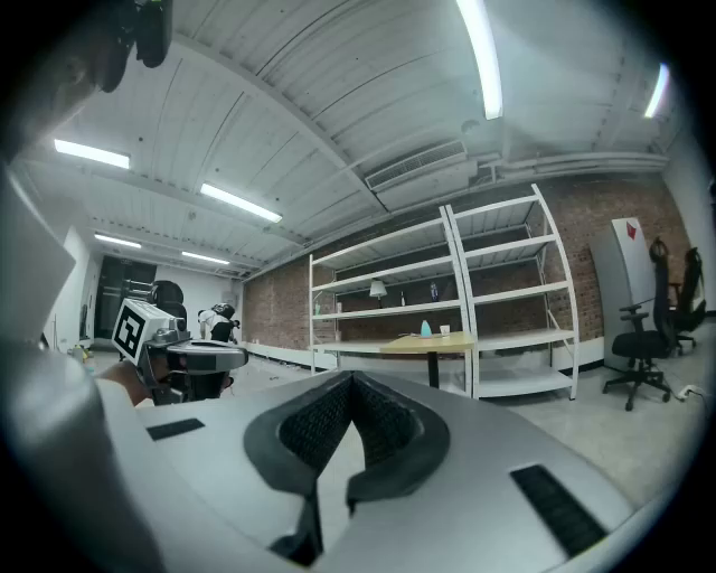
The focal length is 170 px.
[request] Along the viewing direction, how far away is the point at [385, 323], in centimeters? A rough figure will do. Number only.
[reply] 243
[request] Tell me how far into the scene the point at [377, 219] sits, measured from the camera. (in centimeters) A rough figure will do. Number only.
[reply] 265
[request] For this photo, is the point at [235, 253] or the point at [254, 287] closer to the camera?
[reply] point at [235, 253]
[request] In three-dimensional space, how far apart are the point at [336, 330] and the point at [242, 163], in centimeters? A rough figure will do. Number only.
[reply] 284
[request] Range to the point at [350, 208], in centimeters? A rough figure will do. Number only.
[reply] 281
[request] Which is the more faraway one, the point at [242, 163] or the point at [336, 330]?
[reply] point at [336, 330]
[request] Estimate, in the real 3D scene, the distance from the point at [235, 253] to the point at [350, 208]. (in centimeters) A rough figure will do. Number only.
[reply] 340
